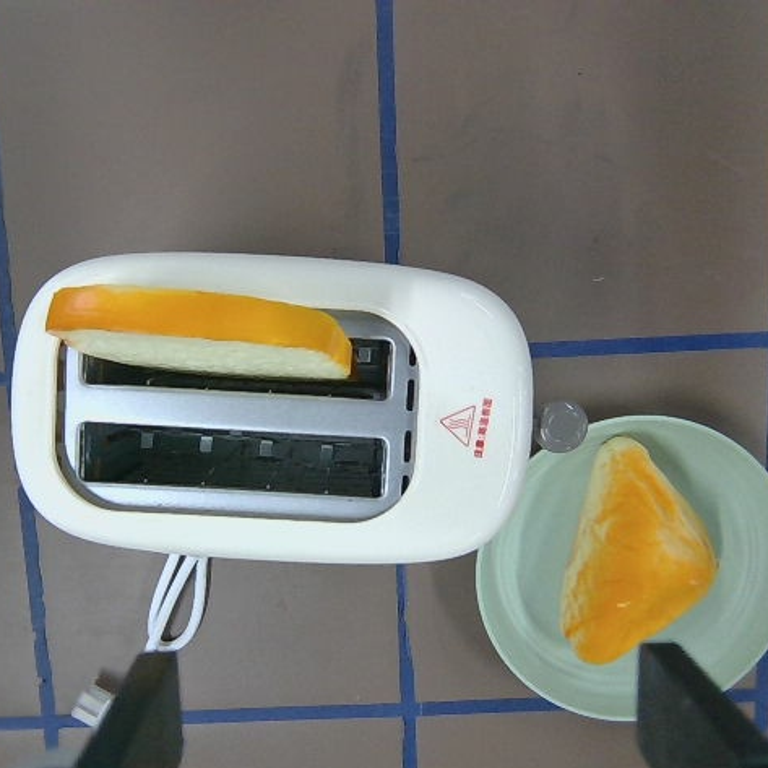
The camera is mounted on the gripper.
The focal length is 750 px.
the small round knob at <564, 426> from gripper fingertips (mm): 198
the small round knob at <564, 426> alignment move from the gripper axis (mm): right by 84 / up by 26
